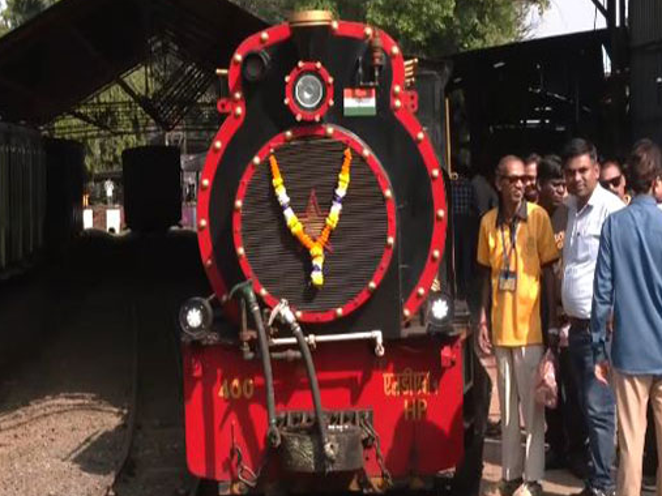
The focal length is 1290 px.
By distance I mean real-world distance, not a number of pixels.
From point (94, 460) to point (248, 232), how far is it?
3.13m

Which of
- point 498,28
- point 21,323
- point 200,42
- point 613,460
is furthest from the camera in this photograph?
point 498,28

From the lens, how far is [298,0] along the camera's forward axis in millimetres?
40254

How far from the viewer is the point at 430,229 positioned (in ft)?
25.3

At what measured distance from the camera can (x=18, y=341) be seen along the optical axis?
55.9 ft

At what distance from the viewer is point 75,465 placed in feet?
31.6

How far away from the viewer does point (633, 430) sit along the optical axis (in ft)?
20.1

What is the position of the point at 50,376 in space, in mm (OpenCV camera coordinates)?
(-3061, 1402, 14089)

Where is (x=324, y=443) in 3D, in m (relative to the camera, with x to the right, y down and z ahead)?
(-0.04, 1.09, 7.24)

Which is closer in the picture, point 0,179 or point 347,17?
point 0,179

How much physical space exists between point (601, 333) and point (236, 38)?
59.3 feet

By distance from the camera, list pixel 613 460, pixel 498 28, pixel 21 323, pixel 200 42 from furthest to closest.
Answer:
pixel 498 28, pixel 200 42, pixel 21 323, pixel 613 460

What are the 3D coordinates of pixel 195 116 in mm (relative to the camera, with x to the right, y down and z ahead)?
(-4361, -4214, 41520)

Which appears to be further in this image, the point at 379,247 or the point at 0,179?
the point at 0,179

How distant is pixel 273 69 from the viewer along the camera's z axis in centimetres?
771

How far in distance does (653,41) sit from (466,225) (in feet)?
19.1

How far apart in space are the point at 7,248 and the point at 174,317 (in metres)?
4.29

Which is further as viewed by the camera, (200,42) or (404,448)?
(200,42)

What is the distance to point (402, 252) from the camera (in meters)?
7.74

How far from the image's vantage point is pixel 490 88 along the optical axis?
861 inches

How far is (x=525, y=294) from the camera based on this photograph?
23.8ft

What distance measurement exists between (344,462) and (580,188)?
202cm

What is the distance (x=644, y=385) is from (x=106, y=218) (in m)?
43.2
